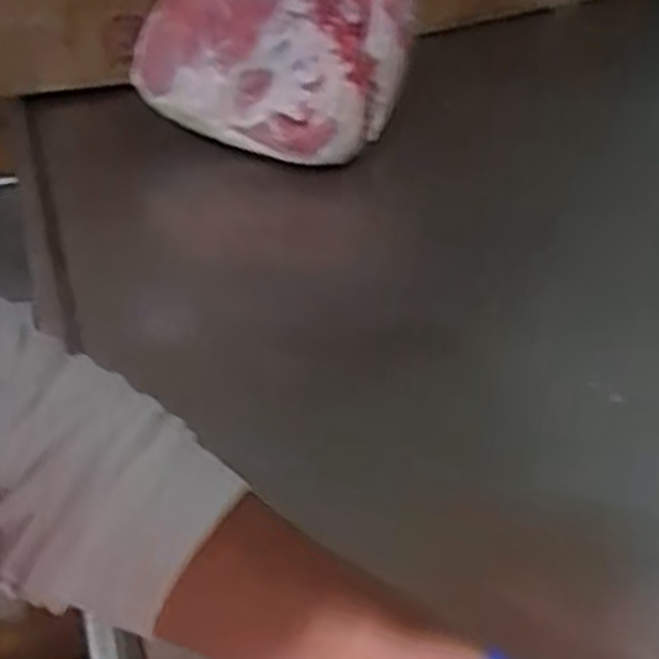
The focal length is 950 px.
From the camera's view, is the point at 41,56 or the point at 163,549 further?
the point at 41,56

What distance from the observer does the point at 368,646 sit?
0.401 m

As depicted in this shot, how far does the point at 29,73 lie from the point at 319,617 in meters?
1.493

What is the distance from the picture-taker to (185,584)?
42.0 cm

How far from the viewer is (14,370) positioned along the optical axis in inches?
15.95

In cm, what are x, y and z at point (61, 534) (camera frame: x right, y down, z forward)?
(-11.8, 9.1, 41.2)

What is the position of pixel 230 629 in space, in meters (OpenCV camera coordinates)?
(-0.044, 0.135, 0.419)

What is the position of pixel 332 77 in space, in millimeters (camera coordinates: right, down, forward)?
(3, -311, 1202)

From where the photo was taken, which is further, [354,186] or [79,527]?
[354,186]

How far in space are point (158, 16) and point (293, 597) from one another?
106.2cm

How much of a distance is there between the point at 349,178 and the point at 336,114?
0.519ft

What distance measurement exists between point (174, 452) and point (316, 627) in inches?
4.00

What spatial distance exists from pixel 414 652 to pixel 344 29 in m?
0.940

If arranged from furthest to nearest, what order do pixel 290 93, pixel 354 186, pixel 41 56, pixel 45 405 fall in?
pixel 41 56 > pixel 354 186 > pixel 290 93 > pixel 45 405

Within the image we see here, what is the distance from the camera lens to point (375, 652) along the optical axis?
40.0 cm

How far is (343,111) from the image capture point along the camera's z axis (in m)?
1.250

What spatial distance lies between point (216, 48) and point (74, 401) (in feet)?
2.902

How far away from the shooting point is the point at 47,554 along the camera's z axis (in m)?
0.415

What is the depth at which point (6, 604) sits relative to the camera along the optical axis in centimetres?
152.0

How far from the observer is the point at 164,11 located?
1300mm

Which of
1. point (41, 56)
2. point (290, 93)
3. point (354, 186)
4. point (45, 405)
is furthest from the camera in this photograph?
point (41, 56)

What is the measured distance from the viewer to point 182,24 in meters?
1.271

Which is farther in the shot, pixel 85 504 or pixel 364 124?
pixel 364 124
